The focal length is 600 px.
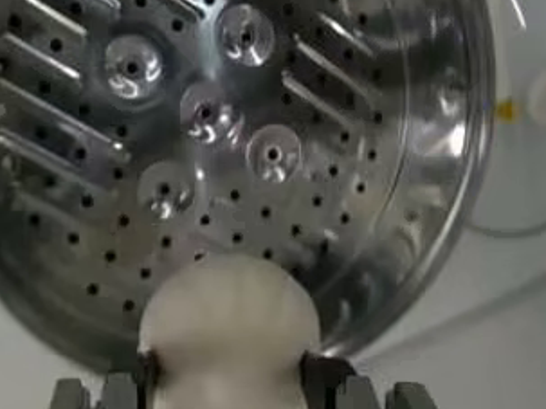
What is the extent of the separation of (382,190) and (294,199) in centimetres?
6.4

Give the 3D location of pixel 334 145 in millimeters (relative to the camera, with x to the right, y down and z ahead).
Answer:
(39, -38, 400)

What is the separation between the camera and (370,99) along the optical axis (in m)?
0.405

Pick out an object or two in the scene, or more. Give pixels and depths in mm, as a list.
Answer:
- steamer [204,92]: 358 mm

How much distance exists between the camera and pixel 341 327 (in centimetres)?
36.3

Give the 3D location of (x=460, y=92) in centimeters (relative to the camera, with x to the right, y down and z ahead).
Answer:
(10.9, -6.6, 37.3)

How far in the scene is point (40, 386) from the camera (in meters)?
0.488

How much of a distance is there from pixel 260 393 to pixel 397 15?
267mm

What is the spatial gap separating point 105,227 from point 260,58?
0.139m

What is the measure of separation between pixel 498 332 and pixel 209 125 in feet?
1.401

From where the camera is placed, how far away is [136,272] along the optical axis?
1.173 feet

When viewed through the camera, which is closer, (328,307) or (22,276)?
(22,276)

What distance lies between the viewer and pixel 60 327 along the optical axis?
11.21 inches

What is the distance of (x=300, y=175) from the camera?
39.3cm

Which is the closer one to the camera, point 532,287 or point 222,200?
point 222,200

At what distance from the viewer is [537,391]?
54.0cm

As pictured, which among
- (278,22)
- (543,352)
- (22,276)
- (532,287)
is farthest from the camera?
(532,287)

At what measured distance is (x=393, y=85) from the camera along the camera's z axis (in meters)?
0.404
